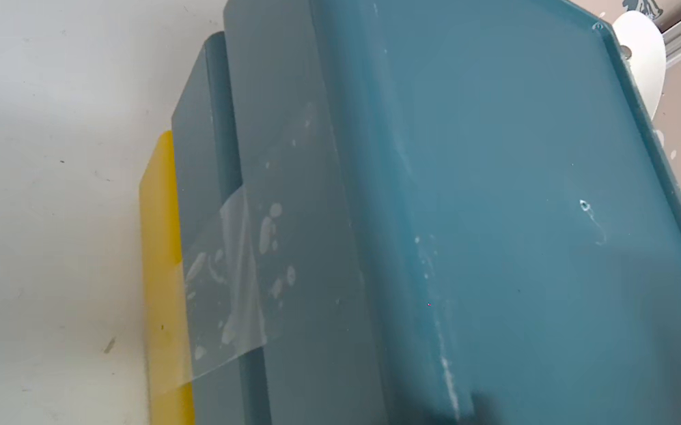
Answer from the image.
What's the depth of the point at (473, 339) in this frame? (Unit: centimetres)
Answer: 9.8 centimetres
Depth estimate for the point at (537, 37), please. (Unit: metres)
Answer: 0.172 metres
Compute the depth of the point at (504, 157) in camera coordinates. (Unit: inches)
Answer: 5.2 inches
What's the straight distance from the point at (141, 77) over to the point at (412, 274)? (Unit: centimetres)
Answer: 30.5 centimetres
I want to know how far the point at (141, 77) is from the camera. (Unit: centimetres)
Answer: 34.2 centimetres
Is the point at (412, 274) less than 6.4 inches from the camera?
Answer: yes
